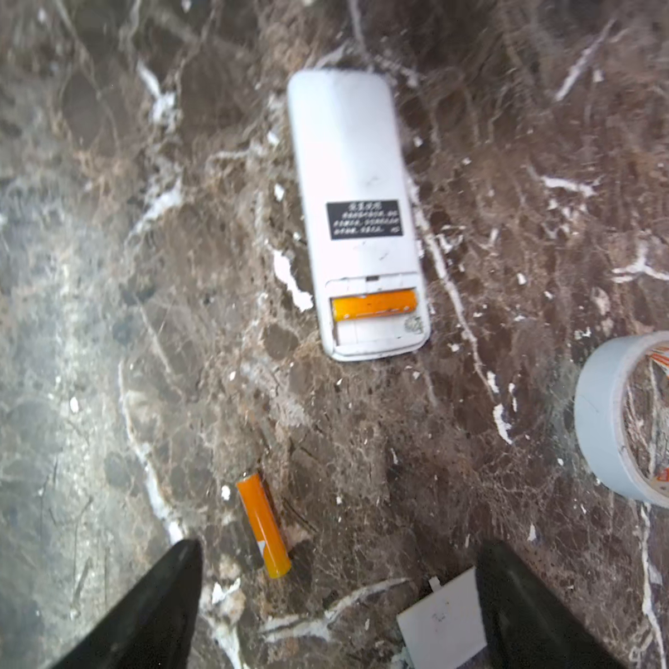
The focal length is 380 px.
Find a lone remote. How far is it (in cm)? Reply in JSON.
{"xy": [349, 173], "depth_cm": 17.9}
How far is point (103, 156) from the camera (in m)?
0.17
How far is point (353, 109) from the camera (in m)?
0.18
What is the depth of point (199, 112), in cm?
18.2
